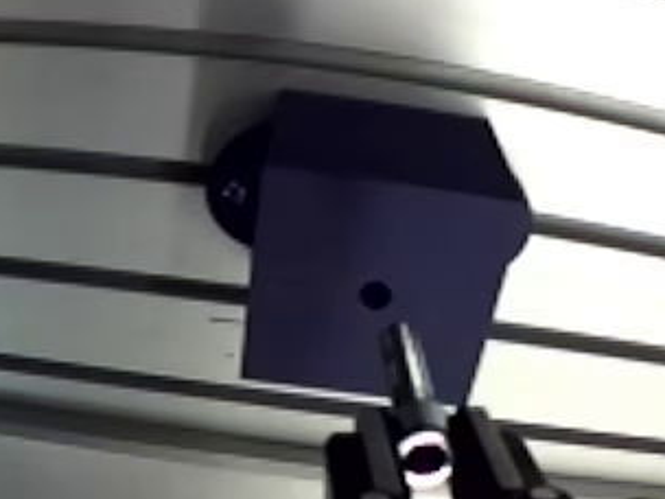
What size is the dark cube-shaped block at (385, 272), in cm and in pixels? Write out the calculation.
Actual size ≈ 9.5 cm
Opposite edges: (369, 392), (408, 108)
Size in the image = √((408 - 369)² + (392 - 108)²) = 287 px
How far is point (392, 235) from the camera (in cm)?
23.5
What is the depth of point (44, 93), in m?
0.29
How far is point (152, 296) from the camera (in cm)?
33.6
